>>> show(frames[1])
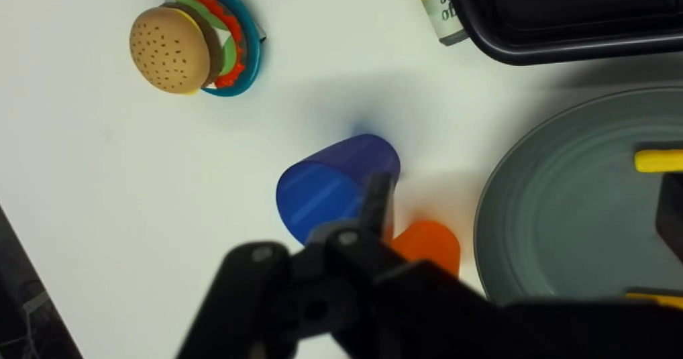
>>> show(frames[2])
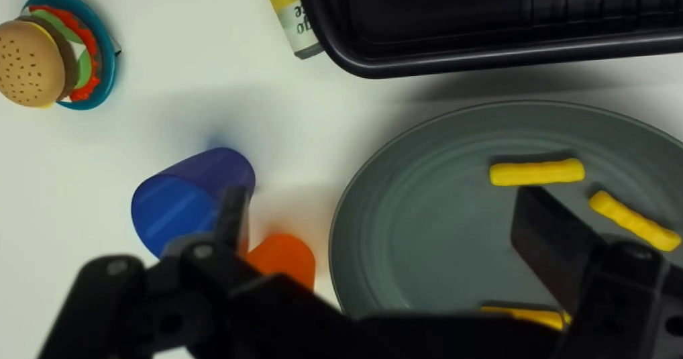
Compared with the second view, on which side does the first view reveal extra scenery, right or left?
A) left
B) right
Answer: A)
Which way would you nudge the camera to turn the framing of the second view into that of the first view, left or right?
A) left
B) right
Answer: A)
